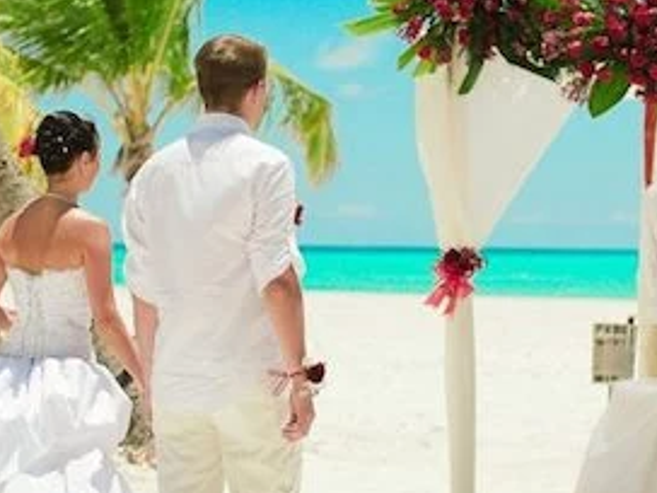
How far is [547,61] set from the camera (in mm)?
8520

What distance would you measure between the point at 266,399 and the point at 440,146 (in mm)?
4198

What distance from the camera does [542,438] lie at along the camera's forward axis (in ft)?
46.4

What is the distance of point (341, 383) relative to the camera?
58.8ft

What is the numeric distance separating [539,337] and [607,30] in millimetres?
18464

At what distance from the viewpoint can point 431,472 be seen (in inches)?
480

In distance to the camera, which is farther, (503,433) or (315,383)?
(503,433)

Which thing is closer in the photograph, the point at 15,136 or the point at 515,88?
the point at 515,88

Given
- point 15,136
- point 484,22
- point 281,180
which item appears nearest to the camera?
point 281,180

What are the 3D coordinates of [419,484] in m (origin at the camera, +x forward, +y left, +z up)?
(11.62, -0.60, -1.58)

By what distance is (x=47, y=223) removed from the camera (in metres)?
5.26

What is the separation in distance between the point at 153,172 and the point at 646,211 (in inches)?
205

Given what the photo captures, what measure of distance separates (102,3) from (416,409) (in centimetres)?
484

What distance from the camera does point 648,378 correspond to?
372 inches

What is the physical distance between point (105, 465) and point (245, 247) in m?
0.89

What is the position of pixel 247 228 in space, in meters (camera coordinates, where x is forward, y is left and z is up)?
(4.81, 0.22, 0.05)

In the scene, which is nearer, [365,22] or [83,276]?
[83,276]

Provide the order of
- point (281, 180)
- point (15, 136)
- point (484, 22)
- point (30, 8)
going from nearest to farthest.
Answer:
point (281, 180), point (484, 22), point (30, 8), point (15, 136)

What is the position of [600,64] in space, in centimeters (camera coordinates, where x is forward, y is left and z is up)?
(832, -129, 86)

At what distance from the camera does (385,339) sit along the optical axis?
25390mm

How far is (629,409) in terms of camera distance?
824 centimetres

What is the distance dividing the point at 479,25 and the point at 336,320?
74.9ft

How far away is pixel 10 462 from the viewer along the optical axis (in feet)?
16.8
